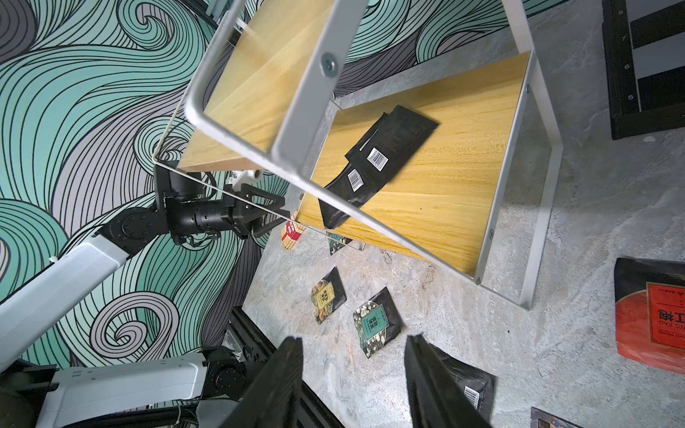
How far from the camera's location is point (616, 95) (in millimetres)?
258

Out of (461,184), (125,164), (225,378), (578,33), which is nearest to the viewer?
(461,184)

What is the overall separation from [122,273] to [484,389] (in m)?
0.779

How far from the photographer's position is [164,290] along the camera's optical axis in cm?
65.2

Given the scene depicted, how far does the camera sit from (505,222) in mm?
324

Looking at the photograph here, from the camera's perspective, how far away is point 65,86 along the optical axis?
52.7 cm

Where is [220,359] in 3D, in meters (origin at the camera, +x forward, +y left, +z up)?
(0.464, 0.247, -0.268)

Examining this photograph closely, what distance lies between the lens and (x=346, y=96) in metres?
0.769

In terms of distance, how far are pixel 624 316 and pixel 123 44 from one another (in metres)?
1.002

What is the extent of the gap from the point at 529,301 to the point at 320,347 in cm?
35.9

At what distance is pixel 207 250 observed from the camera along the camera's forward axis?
2.339ft

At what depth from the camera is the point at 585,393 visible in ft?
0.749

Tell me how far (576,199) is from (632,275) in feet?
0.288

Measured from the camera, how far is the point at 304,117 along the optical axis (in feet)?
0.266

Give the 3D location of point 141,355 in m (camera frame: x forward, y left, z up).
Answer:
(0.636, 0.550, -0.357)

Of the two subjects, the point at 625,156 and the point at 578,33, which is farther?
the point at 578,33

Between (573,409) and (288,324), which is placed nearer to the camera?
(573,409)

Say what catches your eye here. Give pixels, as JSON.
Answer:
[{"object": "red tea bag", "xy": [651, 321]}]
